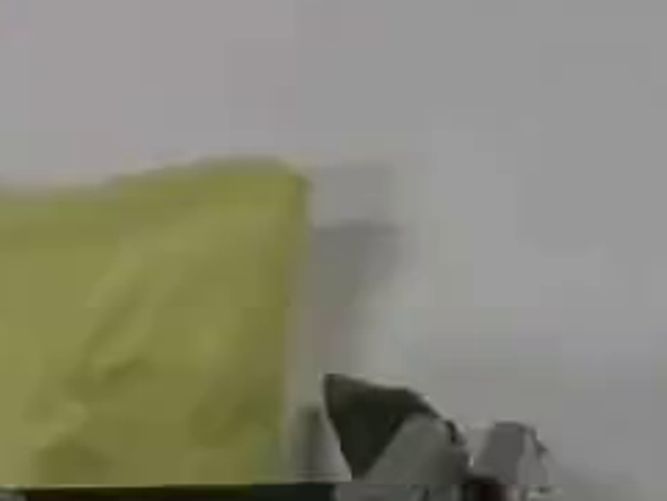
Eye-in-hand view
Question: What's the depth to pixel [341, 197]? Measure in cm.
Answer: 30.3

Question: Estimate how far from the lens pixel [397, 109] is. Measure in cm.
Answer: 32.8

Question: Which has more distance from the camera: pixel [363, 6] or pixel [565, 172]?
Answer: pixel [363, 6]

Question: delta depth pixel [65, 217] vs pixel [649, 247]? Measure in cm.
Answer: 5.2

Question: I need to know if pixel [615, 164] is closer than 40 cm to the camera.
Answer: Yes.

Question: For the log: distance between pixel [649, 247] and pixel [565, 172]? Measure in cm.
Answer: 3.7

